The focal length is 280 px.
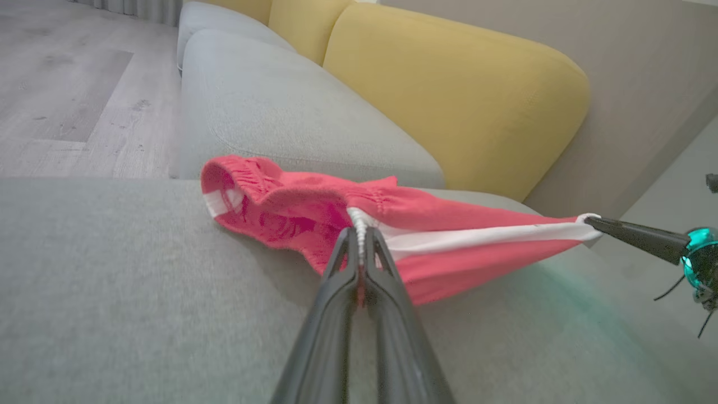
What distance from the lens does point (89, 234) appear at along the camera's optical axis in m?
0.17

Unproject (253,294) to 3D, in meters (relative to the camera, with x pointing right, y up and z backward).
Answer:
(-0.066, -0.050, -0.171)

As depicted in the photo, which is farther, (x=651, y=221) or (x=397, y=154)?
(x=651, y=221)

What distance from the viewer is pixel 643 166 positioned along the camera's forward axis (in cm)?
64.8

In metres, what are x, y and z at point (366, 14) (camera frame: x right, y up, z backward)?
(0.034, 0.836, -1.129)

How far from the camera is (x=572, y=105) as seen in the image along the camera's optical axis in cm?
65.1

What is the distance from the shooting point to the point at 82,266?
14.9 cm

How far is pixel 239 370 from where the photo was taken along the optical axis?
0.13 meters

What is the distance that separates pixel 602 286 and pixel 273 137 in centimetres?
54.1

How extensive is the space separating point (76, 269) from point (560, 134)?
2.996 feet

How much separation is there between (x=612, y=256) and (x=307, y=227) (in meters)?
1.15

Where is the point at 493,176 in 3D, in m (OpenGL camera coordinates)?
(0.346, 0.098, -0.699)

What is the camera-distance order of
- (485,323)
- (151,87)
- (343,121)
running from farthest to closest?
(151,87) → (343,121) → (485,323)

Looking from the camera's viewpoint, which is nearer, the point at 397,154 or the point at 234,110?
the point at 234,110

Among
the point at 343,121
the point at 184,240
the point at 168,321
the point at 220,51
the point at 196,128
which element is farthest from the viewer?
the point at 220,51

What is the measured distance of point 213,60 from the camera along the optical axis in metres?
0.73

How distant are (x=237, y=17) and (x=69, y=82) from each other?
1.06 meters

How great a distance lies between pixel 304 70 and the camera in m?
0.93

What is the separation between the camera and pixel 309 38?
147.4 centimetres

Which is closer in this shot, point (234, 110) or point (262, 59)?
point (234, 110)

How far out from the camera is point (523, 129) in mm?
630

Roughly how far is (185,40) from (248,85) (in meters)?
1.01

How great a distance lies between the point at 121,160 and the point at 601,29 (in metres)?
1.41
